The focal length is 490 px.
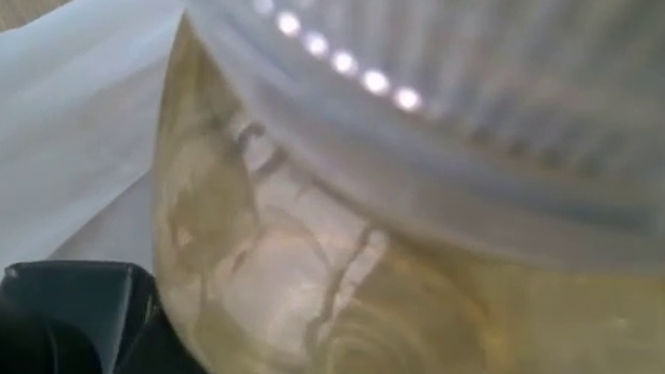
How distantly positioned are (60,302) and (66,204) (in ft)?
0.270

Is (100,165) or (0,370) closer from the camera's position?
(0,370)

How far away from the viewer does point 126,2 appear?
21.5cm

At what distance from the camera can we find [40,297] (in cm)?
13.8

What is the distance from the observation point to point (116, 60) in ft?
0.720

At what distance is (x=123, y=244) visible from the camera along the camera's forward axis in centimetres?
19.1

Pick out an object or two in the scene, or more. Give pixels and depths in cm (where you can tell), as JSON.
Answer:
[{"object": "bag", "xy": [8, 163], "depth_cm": 20.3}, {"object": "beige bottle", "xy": [438, 313]}]

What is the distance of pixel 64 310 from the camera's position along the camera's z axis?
135 mm

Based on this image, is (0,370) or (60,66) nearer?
(0,370)

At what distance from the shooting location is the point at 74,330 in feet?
0.420

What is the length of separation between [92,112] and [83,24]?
3.7cm

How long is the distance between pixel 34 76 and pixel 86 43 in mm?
25

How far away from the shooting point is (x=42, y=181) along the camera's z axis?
21.0 centimetres

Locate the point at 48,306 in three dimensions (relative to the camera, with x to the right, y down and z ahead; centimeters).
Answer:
(-8.0, 3.4, 13.6)

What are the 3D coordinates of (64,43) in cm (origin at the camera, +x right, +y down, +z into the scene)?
(-11.1, -5.9, 20.6)

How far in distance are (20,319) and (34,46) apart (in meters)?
0.136

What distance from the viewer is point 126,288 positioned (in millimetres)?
138
